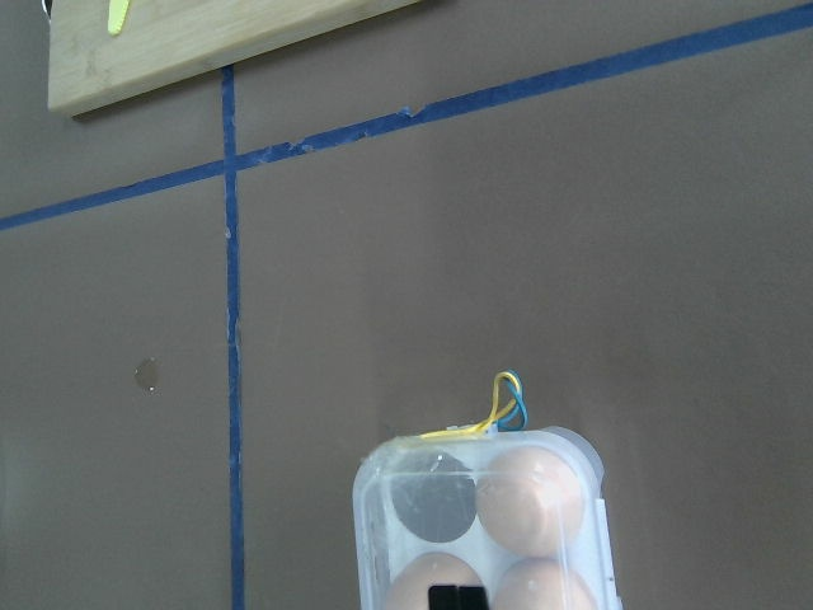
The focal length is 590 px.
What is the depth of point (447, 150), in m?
0.312
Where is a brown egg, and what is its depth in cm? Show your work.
Pixel: (529, 494)
Edge pixels: (493, 538), (567, 464)
Apparent span = √((567 - 493)² + (538 - 464)²) = 105 px
Actual span ≈ 4.2 cm
Distance from the camera = focal length × actual span / apparent span = 590 × 4.2 / 105 = 23.6 cm
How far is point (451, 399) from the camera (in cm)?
30.2
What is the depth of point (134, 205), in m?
0.416
